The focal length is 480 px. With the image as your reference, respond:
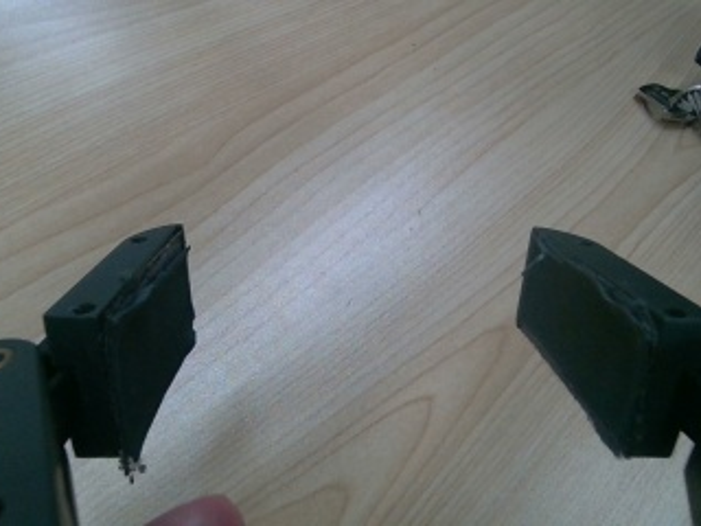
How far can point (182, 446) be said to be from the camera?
0.141 metres

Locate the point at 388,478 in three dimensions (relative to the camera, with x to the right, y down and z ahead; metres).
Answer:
(0.012, 0.066, 0.146)

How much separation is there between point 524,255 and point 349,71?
115 millimetres

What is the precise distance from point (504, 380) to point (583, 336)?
84 millimetres

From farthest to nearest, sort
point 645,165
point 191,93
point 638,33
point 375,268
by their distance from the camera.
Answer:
point 638,33 > point 645,165 > point 191,93 > point 375,268

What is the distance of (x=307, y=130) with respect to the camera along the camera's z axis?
20.2cm

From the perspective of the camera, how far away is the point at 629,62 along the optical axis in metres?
0.258

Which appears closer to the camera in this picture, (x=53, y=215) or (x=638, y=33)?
(x=53, y=215)

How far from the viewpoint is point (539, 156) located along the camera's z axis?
0.217 meters

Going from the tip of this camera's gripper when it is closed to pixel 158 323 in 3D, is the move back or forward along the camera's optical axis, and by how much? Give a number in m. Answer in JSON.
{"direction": "back", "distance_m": 0.018}

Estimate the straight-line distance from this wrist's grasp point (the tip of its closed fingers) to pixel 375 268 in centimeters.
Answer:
7.1

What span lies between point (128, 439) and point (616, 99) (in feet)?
0.860

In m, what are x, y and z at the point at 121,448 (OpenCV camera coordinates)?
(-0.038, 0.031, 0.076)

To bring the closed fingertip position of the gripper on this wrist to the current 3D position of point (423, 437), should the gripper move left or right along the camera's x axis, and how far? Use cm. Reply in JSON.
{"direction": "right", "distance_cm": 2.4}

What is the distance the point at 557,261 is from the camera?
0.094 m

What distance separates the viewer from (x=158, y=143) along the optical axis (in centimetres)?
18.8

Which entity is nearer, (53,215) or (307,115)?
(53,215)

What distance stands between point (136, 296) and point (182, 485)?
0.266 feet

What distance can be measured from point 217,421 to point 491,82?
19.7cm

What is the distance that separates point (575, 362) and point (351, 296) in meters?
0.090

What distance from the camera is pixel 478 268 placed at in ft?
0.607

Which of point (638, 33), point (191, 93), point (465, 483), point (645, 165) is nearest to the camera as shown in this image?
point (465, 483)

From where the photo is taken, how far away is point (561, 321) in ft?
0.308

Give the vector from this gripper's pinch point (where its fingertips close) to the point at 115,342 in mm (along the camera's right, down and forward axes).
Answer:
(-36, 17, -35)

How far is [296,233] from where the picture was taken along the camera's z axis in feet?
0.588

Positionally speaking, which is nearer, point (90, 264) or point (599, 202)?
point (90, 264)

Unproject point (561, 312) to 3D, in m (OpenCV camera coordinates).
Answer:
(0.041, 0.010, 0.094)
